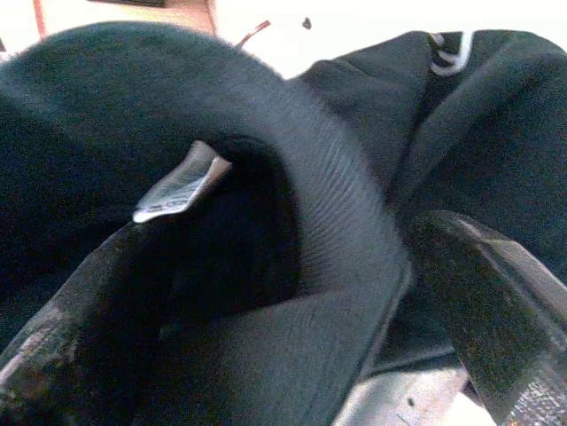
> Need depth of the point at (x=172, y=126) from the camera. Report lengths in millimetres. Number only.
81
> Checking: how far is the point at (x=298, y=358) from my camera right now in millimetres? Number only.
61
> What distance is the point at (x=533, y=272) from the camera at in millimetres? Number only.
63
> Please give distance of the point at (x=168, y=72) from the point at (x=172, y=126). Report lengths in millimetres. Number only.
14
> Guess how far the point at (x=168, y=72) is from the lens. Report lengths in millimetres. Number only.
70
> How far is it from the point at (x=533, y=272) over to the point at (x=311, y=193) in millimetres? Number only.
41
